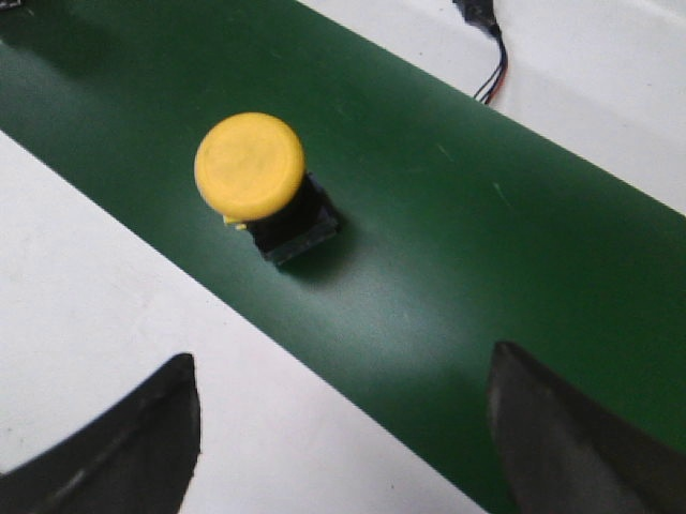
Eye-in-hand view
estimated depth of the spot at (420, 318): 22.7 centimetres
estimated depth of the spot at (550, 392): 9.1 centimetres
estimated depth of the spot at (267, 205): 16.7 centimetres
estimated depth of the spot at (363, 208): 24.2 centimetres
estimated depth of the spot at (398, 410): 21.8 centimetres
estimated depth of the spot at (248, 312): 23.6 centimetres
